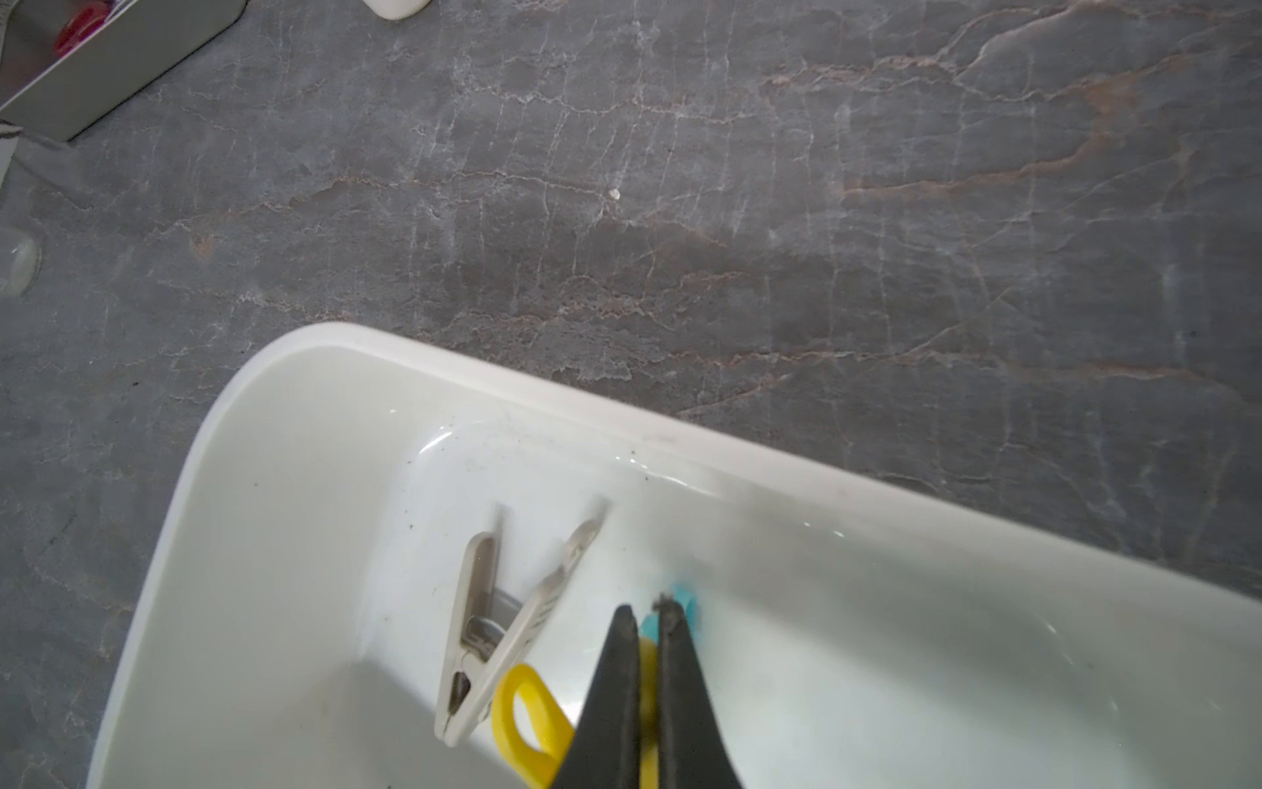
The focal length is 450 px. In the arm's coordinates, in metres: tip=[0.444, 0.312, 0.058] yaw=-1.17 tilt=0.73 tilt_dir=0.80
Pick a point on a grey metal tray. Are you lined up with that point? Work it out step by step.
Grey metal tray: at (136, 60)
Where the gripper would land if it went straight down: (683, 596)
Error right in the image: about -0.333 m
Error up in the image: about 0.260 m
Image right, in the arm's axes = (cos(yaw), sin(yaw)) = (cos(-1.17), sin(-1.17)) = (0.390, -0.921)
Image up, in the arm's axes = (-sin(yaw), cos(yaw)) = (0.921, 0.390)
Move = error right * image right + error up * image up = -0.333 * (0.390, -0.921) + 0.260 * (0.921, 0.390) = (0.110, 0.408) m
Goal = tip + move = (0.444, 0.312) + (0.110, 0.408) = (0.554, 0.720) m
Distance to move = sqrt(0.110^2 + 0.408^2) = 0.423 m
Lined up (within 0.02 m)? 0.423 >= 0.02, so no
